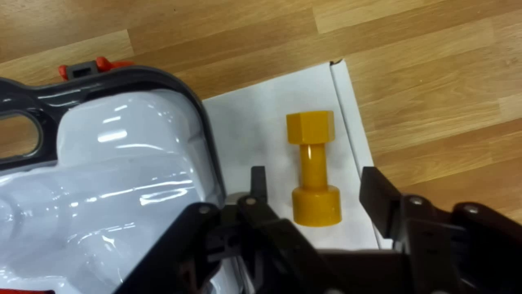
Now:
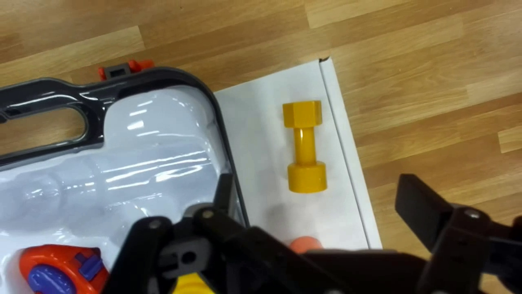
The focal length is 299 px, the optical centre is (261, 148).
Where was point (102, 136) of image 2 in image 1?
[56, 151]
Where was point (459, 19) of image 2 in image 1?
[489, 24]
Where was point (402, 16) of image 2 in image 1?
[423, 21]
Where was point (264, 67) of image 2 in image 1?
[266, 77]
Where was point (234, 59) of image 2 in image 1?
[232, 67]
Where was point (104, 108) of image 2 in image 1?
[60, 116]
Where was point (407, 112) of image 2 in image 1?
[430, 128]
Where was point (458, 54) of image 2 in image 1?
[488, 63]
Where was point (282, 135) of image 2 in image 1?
[285, 153]
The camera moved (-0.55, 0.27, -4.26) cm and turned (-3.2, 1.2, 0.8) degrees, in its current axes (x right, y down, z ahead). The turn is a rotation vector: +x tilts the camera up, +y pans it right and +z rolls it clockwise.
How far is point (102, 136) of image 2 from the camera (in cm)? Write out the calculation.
Same point in image 1: (56, 151)
Lens distortion: small
With the camera's turn undone = (56, 151) rotated by (3.2, -1.2, -0.8) degrees = (46, 137)
Parallax in x = 46 - 102 = -56 px
Pixels from centre = 46 - 261 = -215 px
Depth = (focal length * move right - pixels from centre * move ahead) / parallax = (299 * (-0.55) - (-215) * (-4.26)) / (-56) = (-164.45 - 915.9) / (-56) = -1080.35 / (-56) = 19.3 cm
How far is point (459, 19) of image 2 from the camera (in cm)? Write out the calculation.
Same point in image 1: (489, 24)
Lens distortion: small
With the camera's turn undone = (489, 24) rotated by (3.2, -1.2, -0.8) degrees = (483, 3)
Parallax in x = 483 - 459 = 24 px
Pixels from centre = 483 - 261 = 222 px
Depth = (focal length * move right - pixels from centre * move ahead) / parallax = (299 * (-0.55) - 222 * (-4.26)) / 24 = (-164.45 - (-945.72)) / 24 = 781.27 / 24 = 32.6 cm
